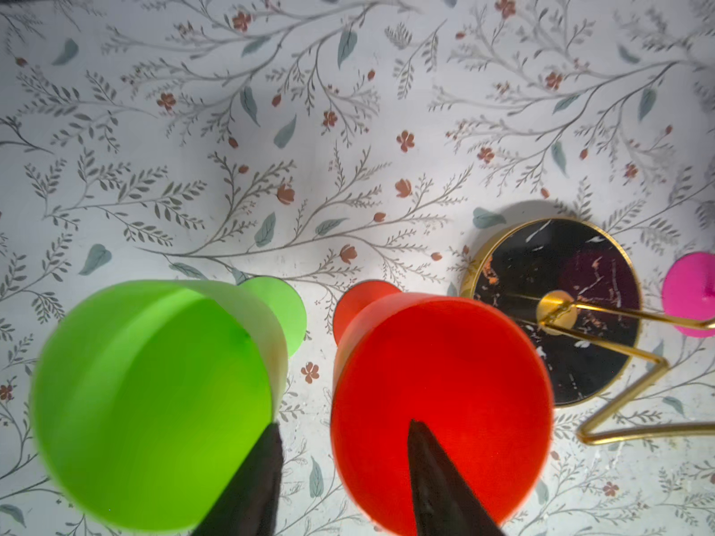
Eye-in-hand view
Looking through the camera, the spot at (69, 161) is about 0.248m away.
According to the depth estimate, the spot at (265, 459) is 0.076m from the camera.
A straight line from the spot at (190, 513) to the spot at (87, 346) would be 0.068m long.
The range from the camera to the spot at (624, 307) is 0.271m.
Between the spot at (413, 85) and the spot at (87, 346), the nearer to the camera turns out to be the spot at (87, 346).
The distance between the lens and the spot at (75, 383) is 0.107m.
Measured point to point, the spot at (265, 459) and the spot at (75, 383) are 0.088m apart.
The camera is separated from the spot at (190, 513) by 0.104m.
